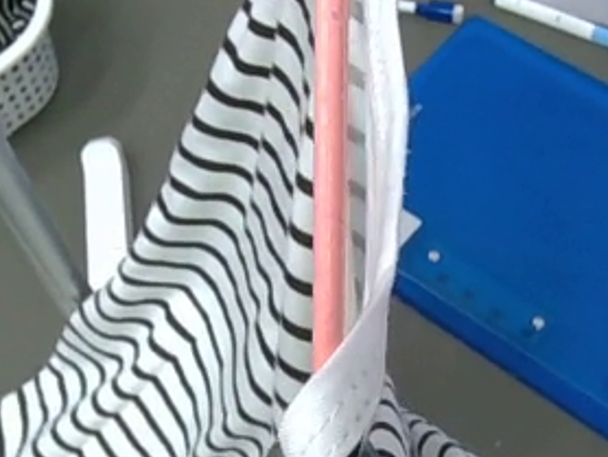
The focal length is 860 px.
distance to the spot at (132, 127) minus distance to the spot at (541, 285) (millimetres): 128
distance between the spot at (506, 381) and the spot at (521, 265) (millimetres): 86
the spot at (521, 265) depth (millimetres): 593
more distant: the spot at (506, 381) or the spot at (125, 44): spot at (125, 44)
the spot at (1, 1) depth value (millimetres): 679
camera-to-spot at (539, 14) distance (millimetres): 721
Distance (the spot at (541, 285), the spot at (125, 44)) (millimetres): 410
